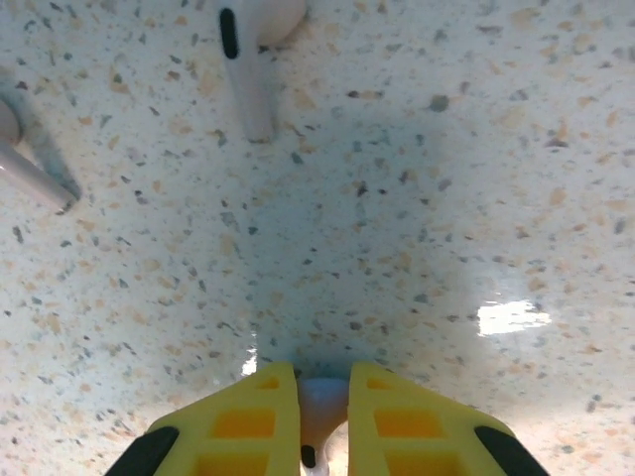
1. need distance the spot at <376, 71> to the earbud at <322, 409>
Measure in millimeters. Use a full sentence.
Measured in 3D, the distance from the spot at <376, 71> to the earbud at <322, 409> is 73 millimeters.
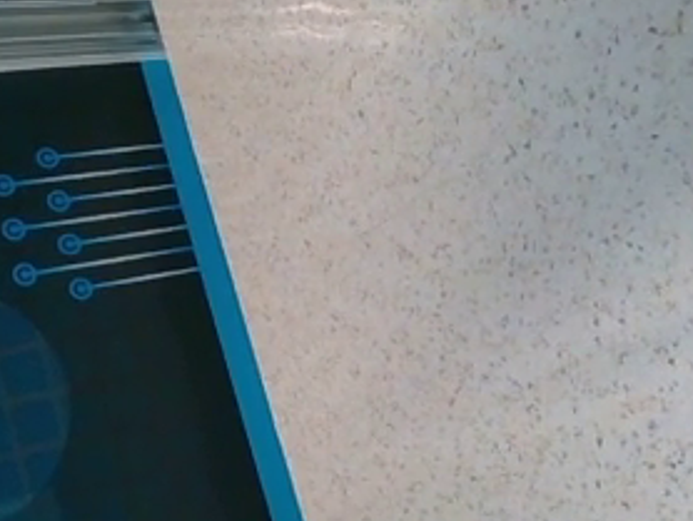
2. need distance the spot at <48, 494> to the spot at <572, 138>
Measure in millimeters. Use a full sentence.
Measured in 3D, the distance from the spot at <48, 494> to the spot at <572, 138> is 458 millimeters.
